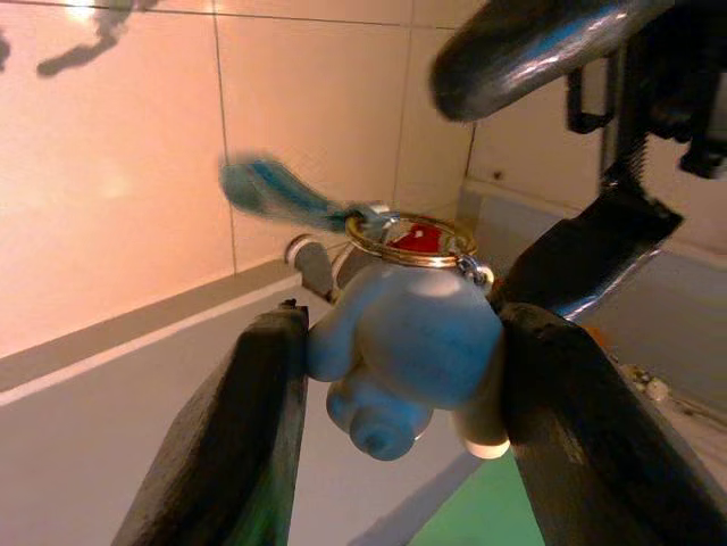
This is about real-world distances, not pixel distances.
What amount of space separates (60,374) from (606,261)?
2.876ft

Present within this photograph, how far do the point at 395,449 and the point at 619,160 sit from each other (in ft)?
0.374

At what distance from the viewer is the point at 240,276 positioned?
1.024 metres

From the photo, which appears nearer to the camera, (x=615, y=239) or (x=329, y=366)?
(x=329, y=366)

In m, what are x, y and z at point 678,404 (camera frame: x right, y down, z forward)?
(0.722, 0.313, 1.032)

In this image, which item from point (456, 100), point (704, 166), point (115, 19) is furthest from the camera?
point (115, 19)

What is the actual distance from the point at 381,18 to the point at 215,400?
122.1 centimetres

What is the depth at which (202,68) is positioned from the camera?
2.731ft

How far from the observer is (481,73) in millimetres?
75

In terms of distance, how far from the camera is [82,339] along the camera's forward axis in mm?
829

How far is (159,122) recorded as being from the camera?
806 mm

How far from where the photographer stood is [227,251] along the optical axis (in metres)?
0.984

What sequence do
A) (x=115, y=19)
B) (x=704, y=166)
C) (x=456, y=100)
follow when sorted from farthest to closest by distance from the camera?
1. (x=115, y=19)
2. (x=704, y=166)
3. (x=456, y=100)

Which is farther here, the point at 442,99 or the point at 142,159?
the point at 142,159

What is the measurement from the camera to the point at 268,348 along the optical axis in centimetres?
7.9

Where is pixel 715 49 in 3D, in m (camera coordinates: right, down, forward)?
(0.086, -0.052, 0.111)

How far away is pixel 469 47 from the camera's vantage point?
0.076 metres

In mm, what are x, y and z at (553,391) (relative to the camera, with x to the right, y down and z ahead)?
(29, 19, 68)

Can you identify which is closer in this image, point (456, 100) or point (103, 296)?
point (456, 100)

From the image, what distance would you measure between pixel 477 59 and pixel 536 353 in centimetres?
4.8

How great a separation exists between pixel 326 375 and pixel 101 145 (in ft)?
2.660

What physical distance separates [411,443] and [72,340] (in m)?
0.908

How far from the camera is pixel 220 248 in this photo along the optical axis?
971 millimetres
